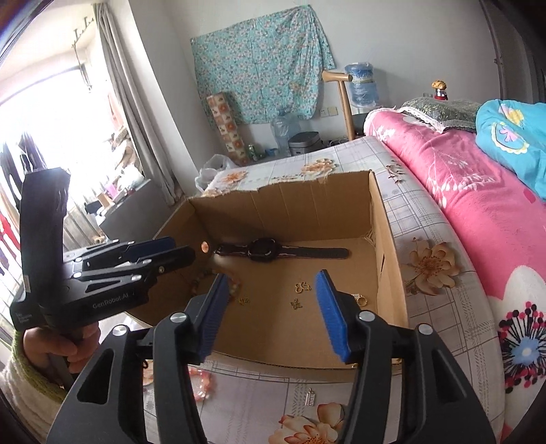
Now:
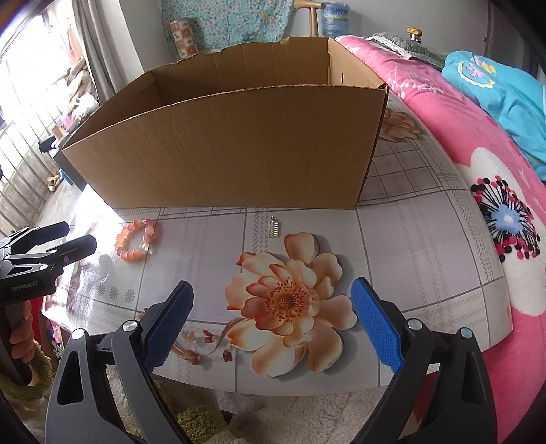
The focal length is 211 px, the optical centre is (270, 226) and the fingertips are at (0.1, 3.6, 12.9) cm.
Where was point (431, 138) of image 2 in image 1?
[470, 274]
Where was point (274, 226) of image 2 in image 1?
[310, 397]
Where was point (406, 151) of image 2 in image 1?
[440, 307]
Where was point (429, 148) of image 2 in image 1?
[465, 295]
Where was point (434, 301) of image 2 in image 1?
out of view
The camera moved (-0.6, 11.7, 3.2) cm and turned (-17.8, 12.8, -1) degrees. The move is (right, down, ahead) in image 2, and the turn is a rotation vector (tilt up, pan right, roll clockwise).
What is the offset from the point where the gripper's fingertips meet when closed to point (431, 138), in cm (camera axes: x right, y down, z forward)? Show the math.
Match in image 1: (470, 274)
Lens distortion: too large to triangulate
Depth: about 19.2 cm
Right of the camera: about 20.6 cm
Down from the camera: about -11.2 cm
From the fingertips = (right, down, depth) - fingertips = (20.6, -11.2, 19.2) - (0.1, 3.6, 12.9) = (20.5, -14.8, 6.3) cm
Between the fingers? no
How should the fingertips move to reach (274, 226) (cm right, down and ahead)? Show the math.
Match in image 1: (310, 397)
Lens distortion: too large to triangulate
Depth: about 17.7 cm
Right of the camera = (x - centre x) * depth / focal length = (274 - 270) * 17.7 / 211 = 0.3 cm
Down from the camera = (y - centre y) * depth / focal length = (226 - 226) * 17.7 / 211 = 0.0 cm
From the fingertips = (right, down, depth) - fingertips = (0.3, 0.0, 17.7) - (0.1, 3.6, 12.9) = (0.2, -3.6, 4.8) cm
Between the fingers? no
